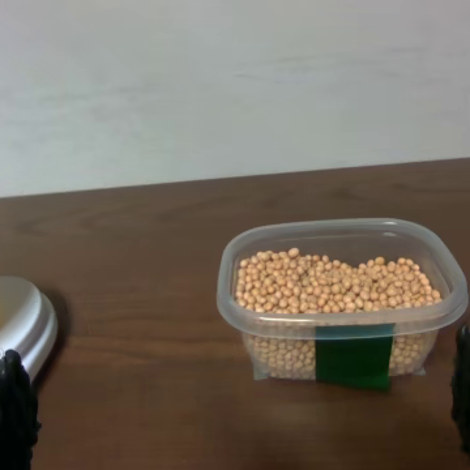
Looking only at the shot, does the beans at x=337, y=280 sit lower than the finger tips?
No.
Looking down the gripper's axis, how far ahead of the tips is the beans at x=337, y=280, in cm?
It's 18.6 centimetres.
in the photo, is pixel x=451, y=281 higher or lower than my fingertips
Pixel x=451, y=281 is higher in the photo.
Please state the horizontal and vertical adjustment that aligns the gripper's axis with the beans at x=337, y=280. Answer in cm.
Shift 7.5 centimetres to the right and 8.2 centimetres down.
